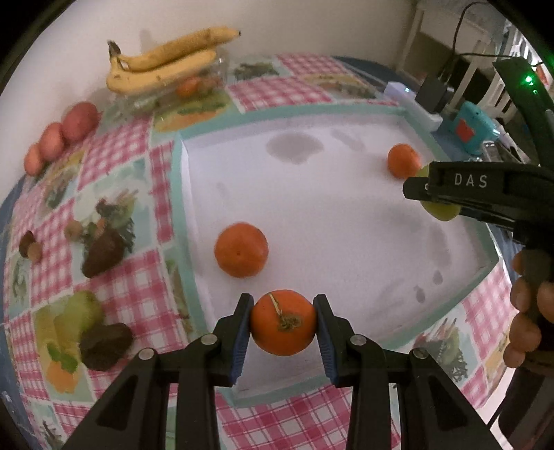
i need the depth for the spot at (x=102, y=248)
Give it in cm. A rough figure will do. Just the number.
13
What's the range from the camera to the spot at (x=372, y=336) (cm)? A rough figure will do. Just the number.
14
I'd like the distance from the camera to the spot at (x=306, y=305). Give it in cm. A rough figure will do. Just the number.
10
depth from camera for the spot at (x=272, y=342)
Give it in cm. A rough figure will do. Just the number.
10
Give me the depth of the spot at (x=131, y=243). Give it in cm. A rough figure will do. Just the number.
16
